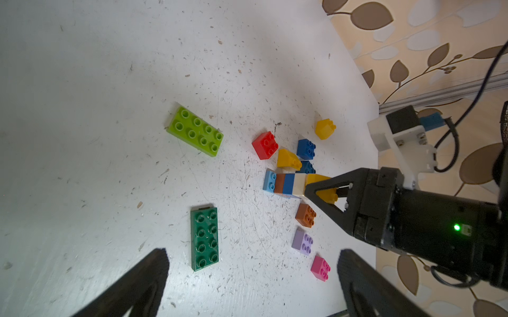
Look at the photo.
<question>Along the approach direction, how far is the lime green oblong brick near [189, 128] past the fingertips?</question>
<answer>13.8 cm.</answer>
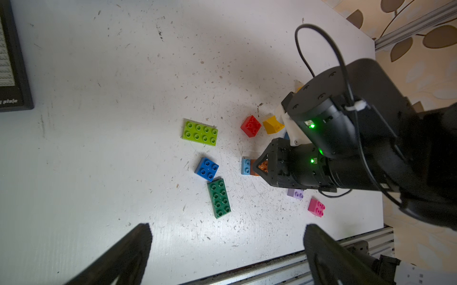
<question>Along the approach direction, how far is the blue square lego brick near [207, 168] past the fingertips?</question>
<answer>17.3 cm.</answer>
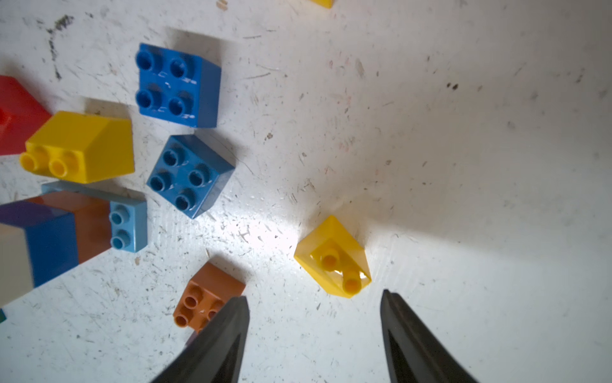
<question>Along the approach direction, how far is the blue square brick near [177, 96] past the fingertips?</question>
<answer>4.7 cm.</answer>
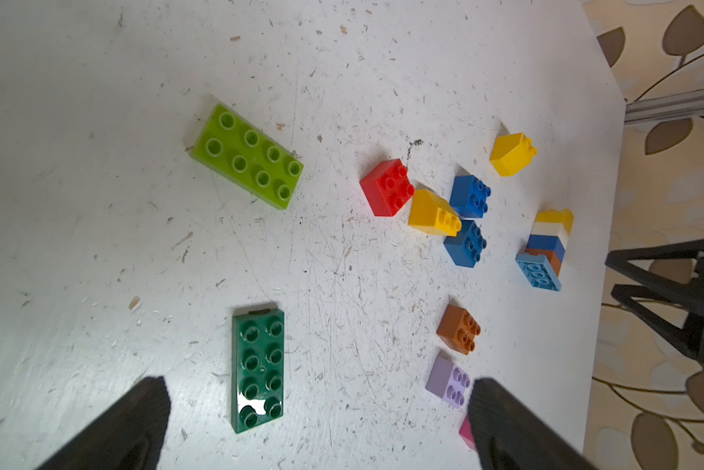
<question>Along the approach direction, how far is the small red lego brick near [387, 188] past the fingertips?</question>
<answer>15.5 cm.</answer>
